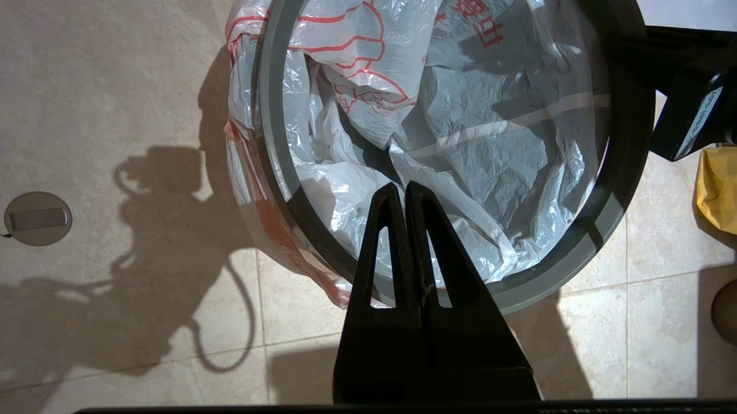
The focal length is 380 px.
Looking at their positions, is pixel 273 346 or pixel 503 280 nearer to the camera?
pixel 503 280

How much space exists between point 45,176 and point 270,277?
0.28 meters

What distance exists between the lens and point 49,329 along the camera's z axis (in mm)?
429

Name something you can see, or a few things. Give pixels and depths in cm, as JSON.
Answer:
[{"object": "round floor drain", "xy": [38, 218], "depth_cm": 42.3}, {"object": "yellow fabric bag", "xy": [717, 190], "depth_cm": 65.8}, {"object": "new bag", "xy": [490, 131], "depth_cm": 30.0}]

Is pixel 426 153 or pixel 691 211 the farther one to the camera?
pixel 691 211

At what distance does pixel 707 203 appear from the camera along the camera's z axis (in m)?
0.67

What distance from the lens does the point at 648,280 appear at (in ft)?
2.15

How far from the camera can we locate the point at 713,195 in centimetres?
66.3

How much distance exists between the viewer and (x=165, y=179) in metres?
0.45

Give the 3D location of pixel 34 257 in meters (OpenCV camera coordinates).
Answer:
(-0.376, 0.052, 0.423)

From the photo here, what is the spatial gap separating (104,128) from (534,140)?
46.1cm

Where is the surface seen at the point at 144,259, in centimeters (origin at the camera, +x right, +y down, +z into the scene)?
(-26.7, 5.8, 45.0)

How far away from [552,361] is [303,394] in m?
0.40

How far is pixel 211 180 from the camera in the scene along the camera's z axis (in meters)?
0.47

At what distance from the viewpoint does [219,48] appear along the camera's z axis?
18.32 inches

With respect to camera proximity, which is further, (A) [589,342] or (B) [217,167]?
(A) [589,342]

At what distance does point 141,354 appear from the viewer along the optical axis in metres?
0.45

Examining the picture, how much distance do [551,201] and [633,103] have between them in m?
0.08
